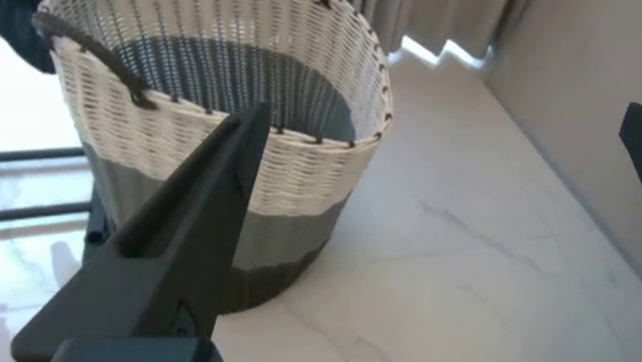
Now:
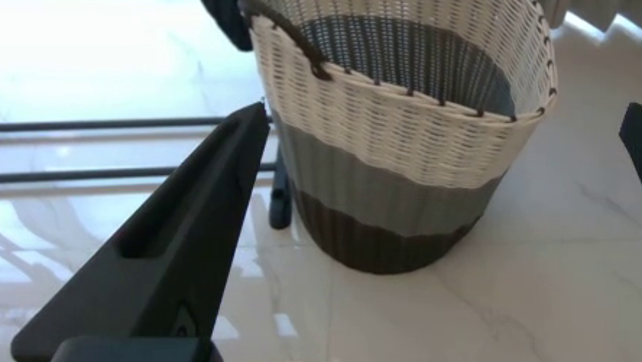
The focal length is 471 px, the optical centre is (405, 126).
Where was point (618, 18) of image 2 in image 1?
[448, 43]
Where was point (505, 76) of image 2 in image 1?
[345, 101]
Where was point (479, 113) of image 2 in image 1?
[317, 140]
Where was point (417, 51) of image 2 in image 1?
[255, 76]
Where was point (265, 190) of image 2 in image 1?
[73, 235]
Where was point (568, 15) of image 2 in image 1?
[405, 39]
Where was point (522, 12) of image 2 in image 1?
[359, 40]
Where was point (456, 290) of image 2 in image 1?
[305, 319]
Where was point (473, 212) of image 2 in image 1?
[318, 238]
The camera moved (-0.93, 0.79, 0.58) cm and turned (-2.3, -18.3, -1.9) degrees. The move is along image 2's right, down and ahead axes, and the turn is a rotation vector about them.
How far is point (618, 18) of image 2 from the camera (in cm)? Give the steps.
Same point in image 1: (448, 43)
Lens distortion: small
Corrected for the turn = (448, 43) rotated by (2.3, 18.3, 1.9) degrees = (615, 19)
Parallax in x = 615 - 618 = -3 px, too small to triangulate
Estimated depth: about 151.6 cm
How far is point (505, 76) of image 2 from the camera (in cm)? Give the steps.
Same point in image 1: (345, 101)
Lens distortion: small
Corrected for the turn = (345, 101) rotated by (2.3, 18.3, 1.9) degrees = (498, 82)
Parallax in x = 498 - 505 = -7 px, too small to triangulate
Estimated depth: about 75.3 cm
